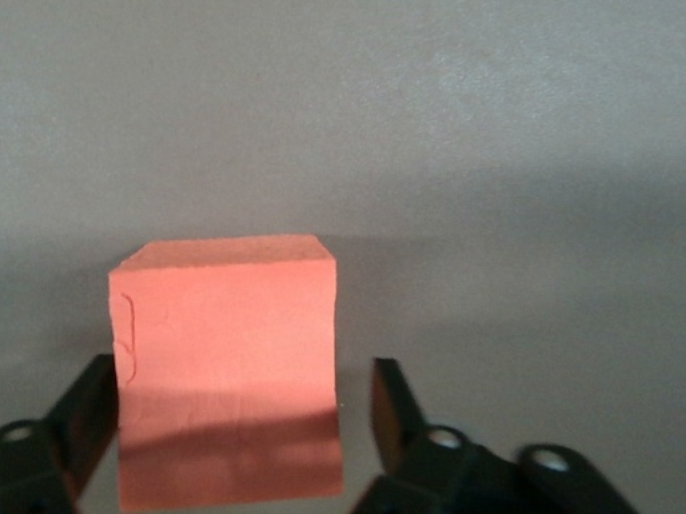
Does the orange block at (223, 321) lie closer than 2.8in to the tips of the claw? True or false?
True.
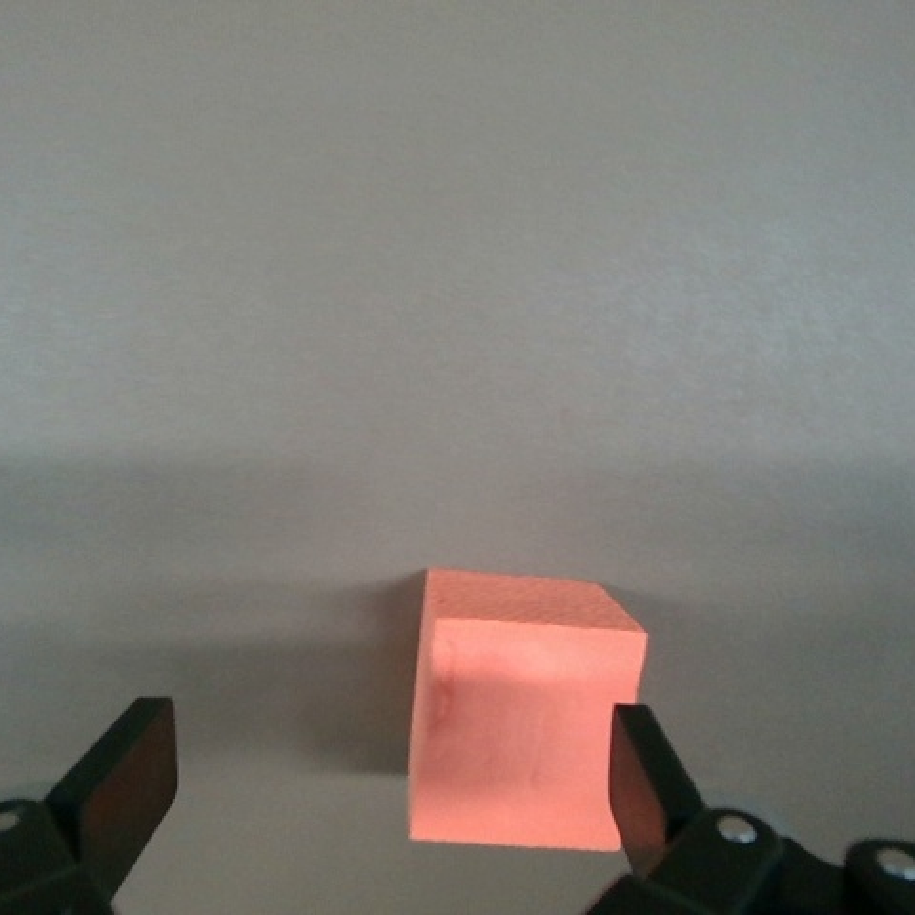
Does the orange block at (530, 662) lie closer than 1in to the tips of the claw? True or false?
False.
